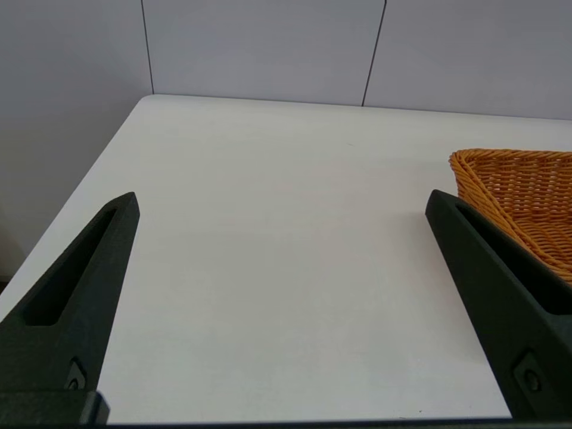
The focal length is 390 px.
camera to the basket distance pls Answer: 0.465 metres
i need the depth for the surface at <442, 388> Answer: 0.311 metres
